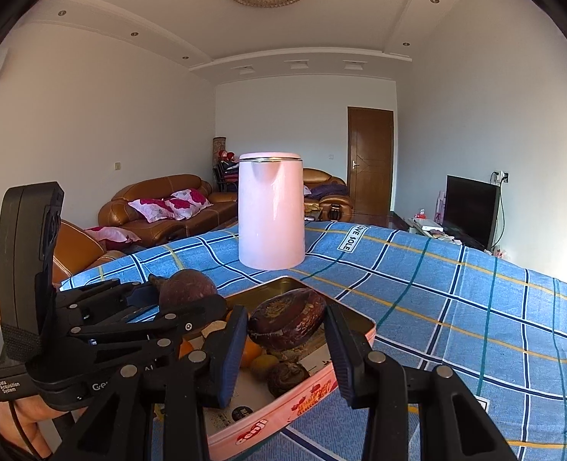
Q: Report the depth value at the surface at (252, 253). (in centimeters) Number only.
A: 44.1
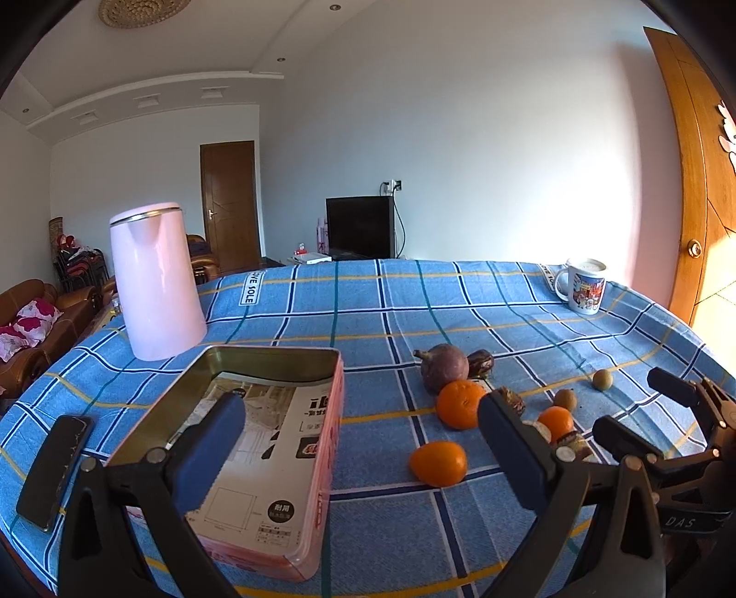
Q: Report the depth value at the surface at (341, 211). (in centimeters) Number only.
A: 203.6
